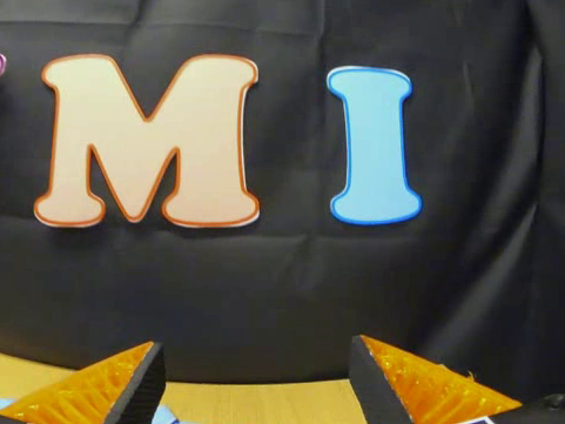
Seen from the camera, pixel (200, 139) lies at a depth of 0.548m.
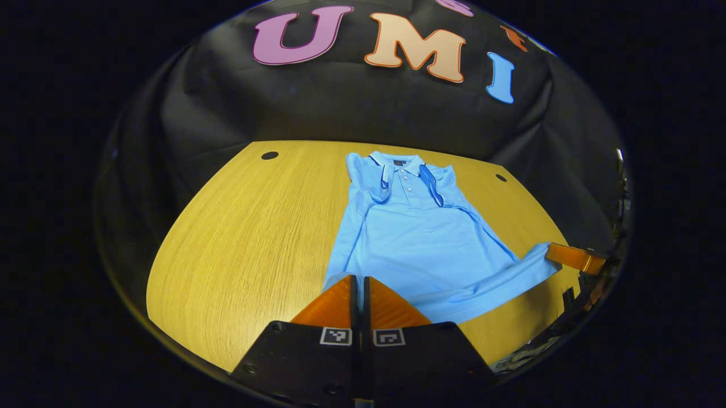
Seen from the camera, the wooden table at (249, 238) lies at a depth of 0.252m.
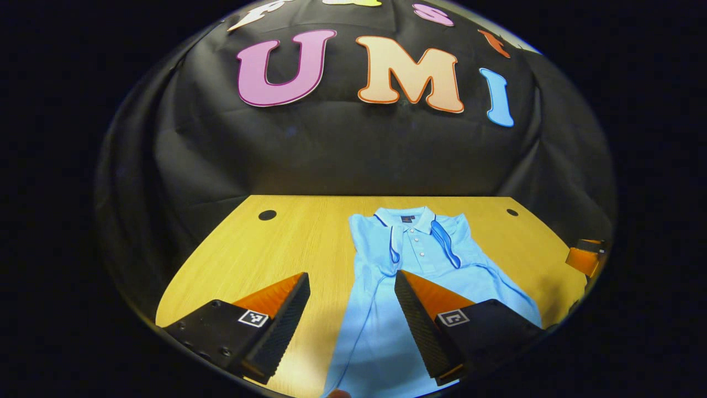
Seen from the camera, the shirt at (390, 315) lies at a depth of 0.198m.
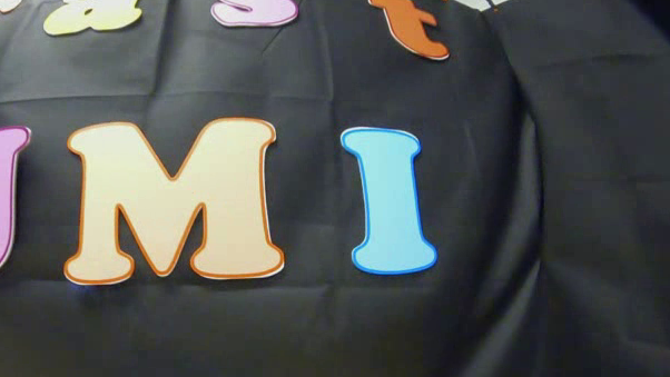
Seen from the camera, pixel (387, 374) lies at a depth of 0.556m.
